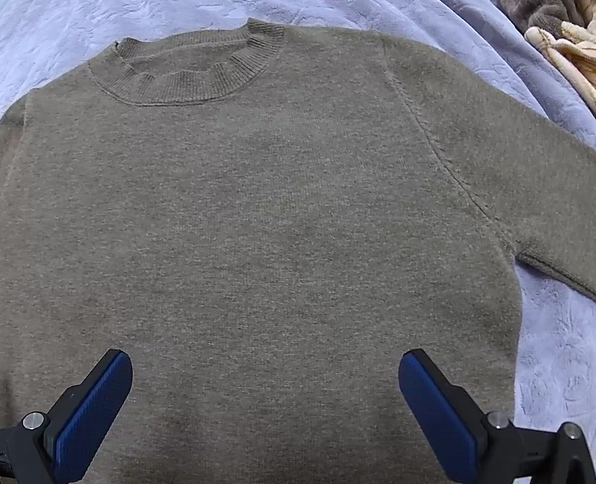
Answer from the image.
From the camera, how far is the surface at (353, 477)?
13.0 centimeters
Taking depth into account, what's the distance between the surface at (369, 177) and the surface at (353, 477)?
16.9 centimeters
Estimate the camera's range to the surface at (276, 348).
15.5 centimeters
Depth to the surface at (382, 298), please.
16.4 centimeters
Give the depth of the surface at (20, 415) relative to the camera.
13.0 centimeters
I'm wondering how far the surface at (276, 348) is from the surface at (20, 415).
19.1 centimeters
depth from camera for the surface at (358, 130)
19.7 centimeters
